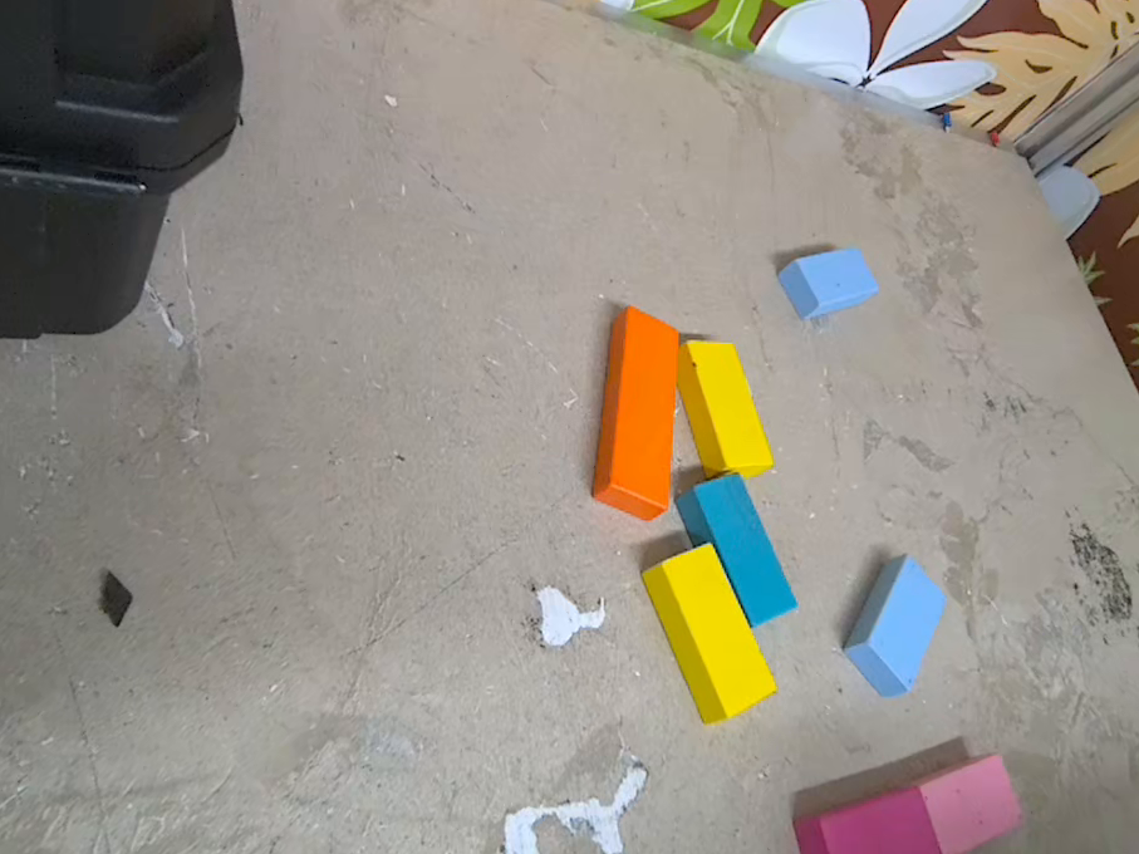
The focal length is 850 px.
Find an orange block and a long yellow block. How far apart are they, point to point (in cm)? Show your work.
Orange block: pixel (639, 398), depth ≈ 36.1 cm
Long yellow block: pixel (723, 415), depth ≈ 38.1 cm
Difference across the image ≈ 4.0 cm
Depth difference = 38.1 - 36.1 = 2.0 cm
Distance = √(difference across the image² + depth difference²) = √(4.0² + 2.0²) = 4.5 cm
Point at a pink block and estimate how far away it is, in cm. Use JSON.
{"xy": [874, 844], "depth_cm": 32.7}
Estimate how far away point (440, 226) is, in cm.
36.4
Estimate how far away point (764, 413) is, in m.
0.419
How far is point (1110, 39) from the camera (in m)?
0.678
